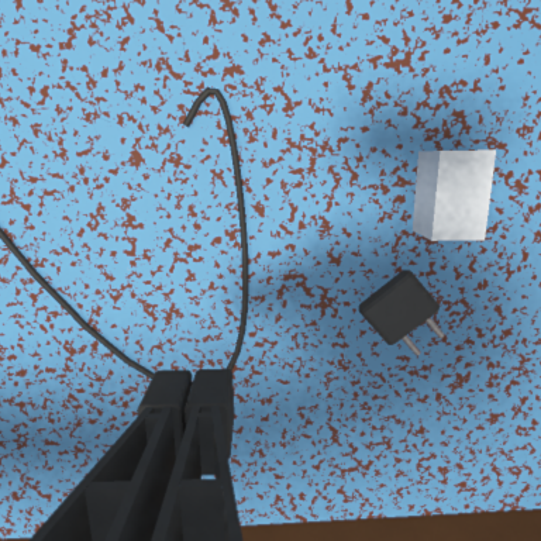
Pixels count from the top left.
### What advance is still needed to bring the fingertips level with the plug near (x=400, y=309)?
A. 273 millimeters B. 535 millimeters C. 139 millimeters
C

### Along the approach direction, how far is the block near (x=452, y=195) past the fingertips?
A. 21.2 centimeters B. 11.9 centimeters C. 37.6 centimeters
B

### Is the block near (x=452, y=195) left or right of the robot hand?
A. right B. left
A

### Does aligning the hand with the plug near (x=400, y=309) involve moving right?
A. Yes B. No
A

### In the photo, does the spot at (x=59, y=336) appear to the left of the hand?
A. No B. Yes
B

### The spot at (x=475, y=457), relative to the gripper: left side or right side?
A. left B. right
B

